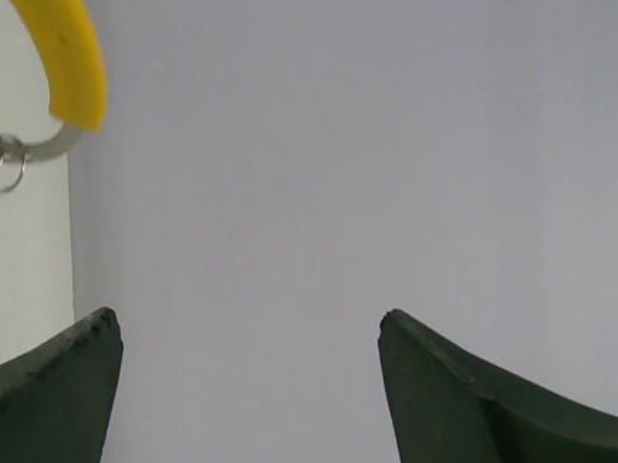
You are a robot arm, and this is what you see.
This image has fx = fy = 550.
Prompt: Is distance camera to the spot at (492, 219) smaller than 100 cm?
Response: Yes.

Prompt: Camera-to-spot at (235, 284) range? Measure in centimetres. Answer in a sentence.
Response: The camera is separated from the spot at (235, 284) by 66.8 cm.

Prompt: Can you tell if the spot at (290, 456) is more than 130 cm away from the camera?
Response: No.

